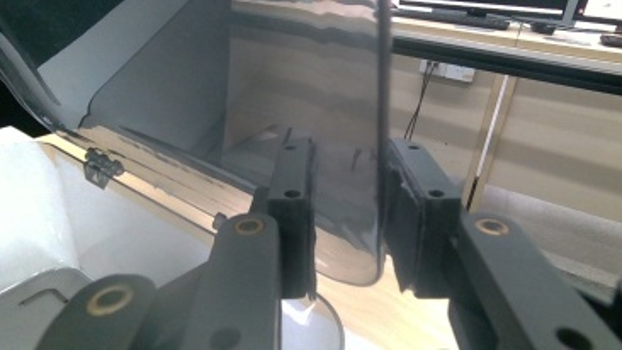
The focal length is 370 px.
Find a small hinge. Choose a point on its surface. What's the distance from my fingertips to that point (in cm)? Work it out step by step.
Where the fingertips would meet: pixel (346, 166), depth ≈ 11.2 cm
Small hinge: pixel (101, 165), depth ≈ 20.3 cm
Ahead = object depth - fingertip depth = 20.3 - 11.2 = 9.1 cm
Right of the fingertips ≈ -12.8 cm
Down from the fingertips ≈ 0.5 cm
Straight-line distance = √(ahead² + right² + down²) = √(9.1² + (-12.8)² + 0.5²) = 15.7 cm
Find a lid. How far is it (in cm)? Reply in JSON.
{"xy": [170, 87], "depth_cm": 14.6}
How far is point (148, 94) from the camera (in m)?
0.16
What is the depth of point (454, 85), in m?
1.19
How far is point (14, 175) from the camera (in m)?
0.22
